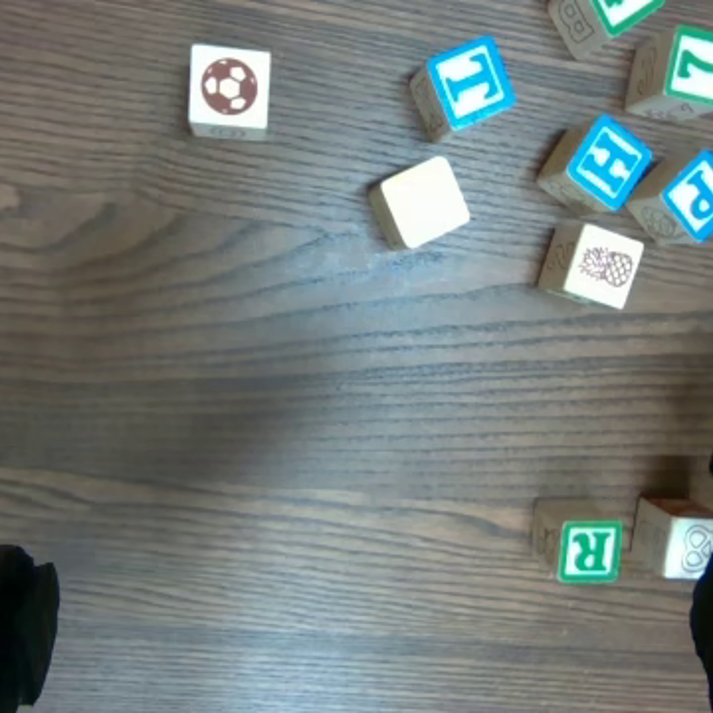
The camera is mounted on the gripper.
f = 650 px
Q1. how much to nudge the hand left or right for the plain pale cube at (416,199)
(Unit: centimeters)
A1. Right by 3 cm.

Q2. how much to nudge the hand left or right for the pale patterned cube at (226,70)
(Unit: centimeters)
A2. Left by 5 cm.

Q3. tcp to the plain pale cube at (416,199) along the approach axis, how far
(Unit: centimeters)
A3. 19 cm.

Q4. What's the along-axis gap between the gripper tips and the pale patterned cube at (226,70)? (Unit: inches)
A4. 8 in.

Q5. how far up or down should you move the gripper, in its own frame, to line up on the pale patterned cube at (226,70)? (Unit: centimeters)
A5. Up by 6 cm.

